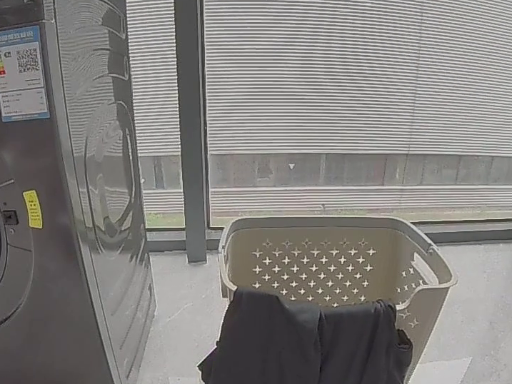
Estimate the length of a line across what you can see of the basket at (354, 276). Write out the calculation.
Actual size ≈ 40.6 cm
Edges: (228, 222), (440, 313)
Apparent size = √((440 − 228)² + (313 − 222)²) = 231 px
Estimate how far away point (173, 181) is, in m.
1.255
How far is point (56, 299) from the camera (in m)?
0.531
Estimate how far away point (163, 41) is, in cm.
105.4
